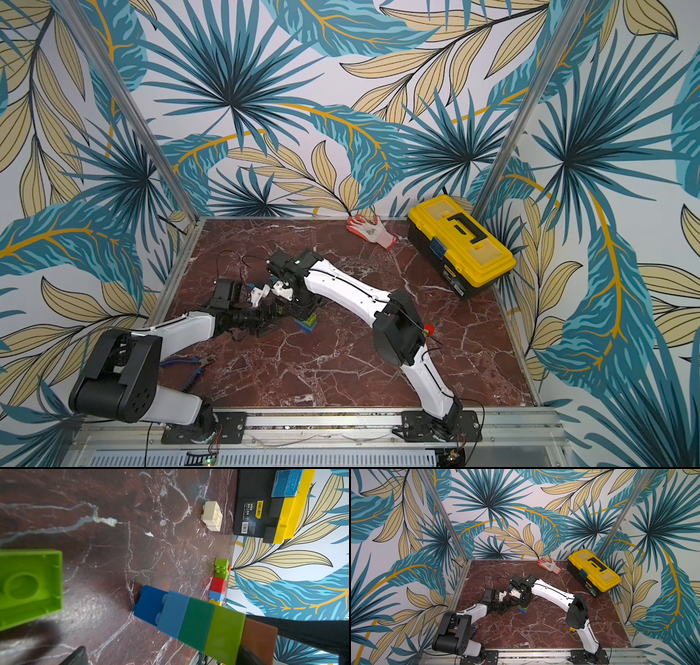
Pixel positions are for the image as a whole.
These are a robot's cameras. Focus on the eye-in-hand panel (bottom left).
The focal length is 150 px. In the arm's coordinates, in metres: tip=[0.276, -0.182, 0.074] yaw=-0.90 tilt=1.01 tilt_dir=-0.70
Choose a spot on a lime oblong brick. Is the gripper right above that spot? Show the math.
Lime oblong brick: at (3, 591)
Where the gripper would land: (101, 619)
Offset right in the image ≈ -0.051 m
Offset up in the image ≈ 0.048 m
Image right, in the arm's axes = (cos(yaw), sin(yaw)) = (cos(-0.90), sin(-0.90)) = (0.622, -0.783)
Image up, in the arm's axes = (-sin(yaw), cos(yaw)) = (0.783, 0.622)
Move = offset right × image right + offset up × image up = -0.051 × (0.622, -0.783) + 0.048 × (0.783, 0.622) = (0.006, 0.070) m
Goal = tip + move = (0.276, -0.182) + (0.006, 0.070) = (0.282, -0.112) m
Distance to move = √(0.006² + 0.070²) = 0.070 m
Lined up (within 0.02 m)? 0.070 ≥ 0.02, so no
